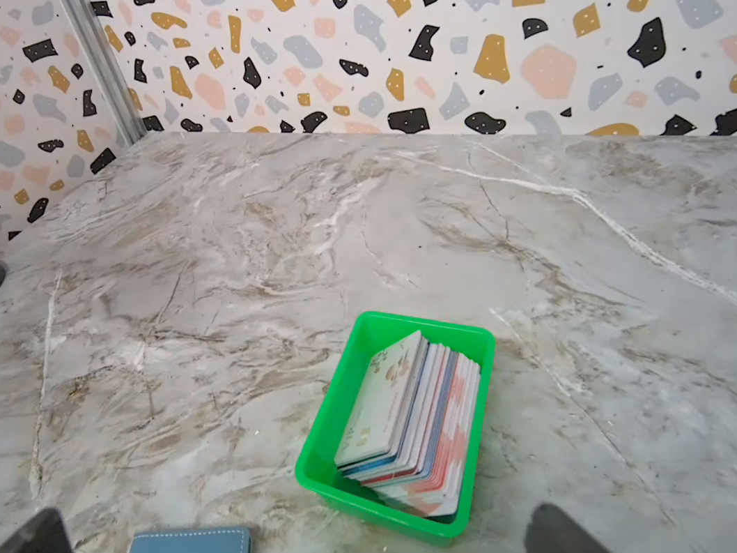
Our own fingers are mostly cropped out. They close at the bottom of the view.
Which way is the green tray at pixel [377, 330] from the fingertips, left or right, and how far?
The left/right displacement of the green tray relative to the tool tip is 54 mm right.
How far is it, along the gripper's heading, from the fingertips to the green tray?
Along the tool axis, the green tray sits beyond the tool tip by 229 mm.
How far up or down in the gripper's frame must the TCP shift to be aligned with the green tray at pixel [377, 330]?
The gripper's vertical error to the green tray at pixel [377, 330], expressed in its own frame, is 107 mm down.
